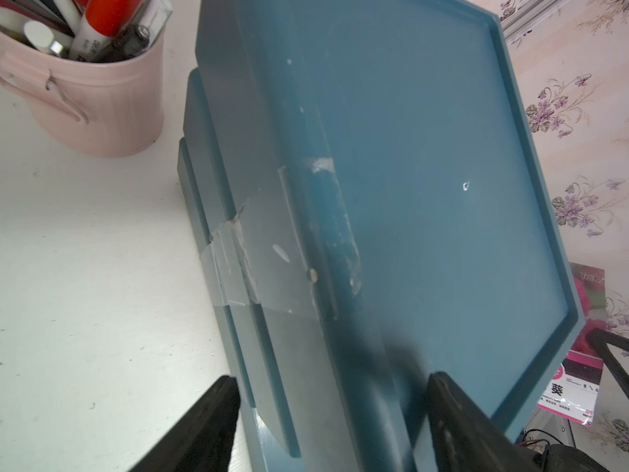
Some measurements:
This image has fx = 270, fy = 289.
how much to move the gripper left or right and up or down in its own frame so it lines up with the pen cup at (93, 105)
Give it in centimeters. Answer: It's 15.6 centimeters left and 8.1 centimeters up.
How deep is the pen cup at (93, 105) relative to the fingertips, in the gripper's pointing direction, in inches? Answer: I'd say 5.1 inches.
